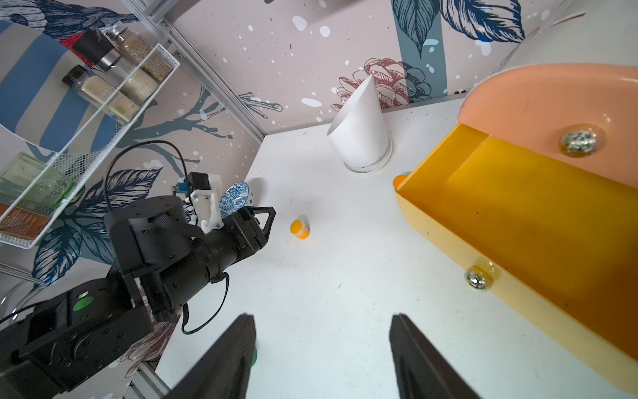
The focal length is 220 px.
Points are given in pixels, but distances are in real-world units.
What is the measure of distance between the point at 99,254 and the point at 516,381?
790 millimetres

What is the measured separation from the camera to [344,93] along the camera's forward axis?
63.9cm

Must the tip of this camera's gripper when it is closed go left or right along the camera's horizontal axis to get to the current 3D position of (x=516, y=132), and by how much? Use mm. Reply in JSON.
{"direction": "right", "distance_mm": 186}

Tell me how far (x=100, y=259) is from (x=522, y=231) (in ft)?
2.593

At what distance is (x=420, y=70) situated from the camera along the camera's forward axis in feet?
1.727

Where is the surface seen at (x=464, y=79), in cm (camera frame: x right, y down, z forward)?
(32.8, -24.8, 50.9)

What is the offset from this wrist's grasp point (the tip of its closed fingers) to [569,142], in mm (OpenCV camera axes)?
(185, -88, 71)

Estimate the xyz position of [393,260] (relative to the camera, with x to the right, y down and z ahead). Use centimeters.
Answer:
(13.2, 10.5, 39.9)

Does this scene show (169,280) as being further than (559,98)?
Yes

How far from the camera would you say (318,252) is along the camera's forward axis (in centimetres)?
48.3

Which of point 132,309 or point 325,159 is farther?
point 325,159

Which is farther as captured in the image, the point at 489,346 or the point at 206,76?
the point at 206,76

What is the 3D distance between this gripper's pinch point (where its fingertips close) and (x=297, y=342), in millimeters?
377

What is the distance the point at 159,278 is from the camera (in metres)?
0.251

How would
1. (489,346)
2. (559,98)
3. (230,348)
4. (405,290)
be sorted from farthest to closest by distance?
(405,290) → (489,346) → (559,98) → (230,348)

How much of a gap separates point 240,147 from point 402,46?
1.946 ft

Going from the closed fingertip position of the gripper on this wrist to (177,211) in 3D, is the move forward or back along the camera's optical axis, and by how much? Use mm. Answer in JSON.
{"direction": "forward", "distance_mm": 157}

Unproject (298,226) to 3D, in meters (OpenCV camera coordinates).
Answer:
(-0.048, 0.060, 0.499)

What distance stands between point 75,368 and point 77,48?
0.524m

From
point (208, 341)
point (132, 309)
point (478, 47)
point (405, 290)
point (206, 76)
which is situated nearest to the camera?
point (132, 309)

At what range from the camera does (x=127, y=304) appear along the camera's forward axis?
234 mm

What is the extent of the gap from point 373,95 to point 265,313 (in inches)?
17.97

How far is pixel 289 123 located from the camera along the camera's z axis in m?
0.799

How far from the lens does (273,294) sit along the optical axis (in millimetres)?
487

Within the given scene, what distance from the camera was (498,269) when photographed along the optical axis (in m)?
0.186

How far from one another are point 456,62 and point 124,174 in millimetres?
816

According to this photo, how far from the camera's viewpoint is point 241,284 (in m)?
0.545
